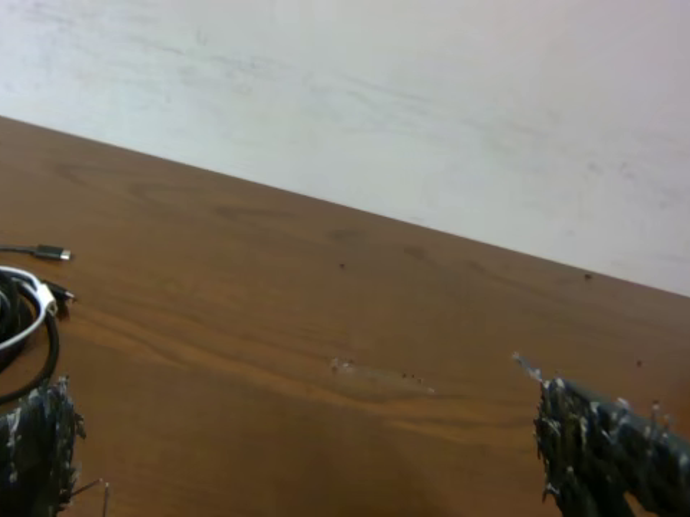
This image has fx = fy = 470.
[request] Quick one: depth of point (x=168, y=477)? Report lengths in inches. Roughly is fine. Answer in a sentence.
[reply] Point (x=168, y=477) has a depth from the camera of 10in.
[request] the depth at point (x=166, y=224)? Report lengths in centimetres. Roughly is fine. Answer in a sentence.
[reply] The camera sees point (x=166, y=224) at a depth of 46cm.
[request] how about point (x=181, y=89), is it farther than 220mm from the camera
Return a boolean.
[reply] True
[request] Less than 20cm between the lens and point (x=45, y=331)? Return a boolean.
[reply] False
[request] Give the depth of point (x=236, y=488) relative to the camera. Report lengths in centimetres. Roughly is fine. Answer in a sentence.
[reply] Point (x=236, y=488) sits 25cm from the camera.
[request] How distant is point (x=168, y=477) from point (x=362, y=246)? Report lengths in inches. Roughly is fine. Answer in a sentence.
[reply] The segment joining point (x=362, y=246) and point (x=168, y=477) has a length of 13in.
